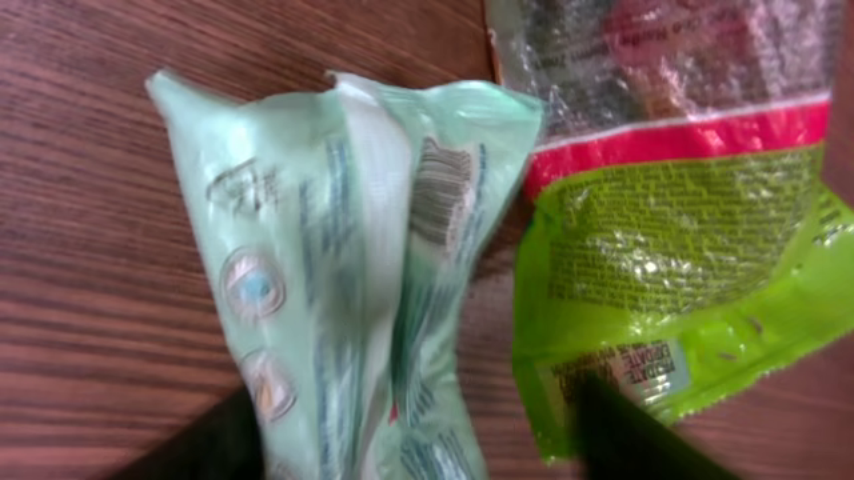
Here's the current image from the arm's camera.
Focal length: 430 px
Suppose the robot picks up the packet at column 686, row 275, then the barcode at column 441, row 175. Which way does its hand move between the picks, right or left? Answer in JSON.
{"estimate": "left"}
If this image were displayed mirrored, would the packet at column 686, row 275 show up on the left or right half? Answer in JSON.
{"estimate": "left"}
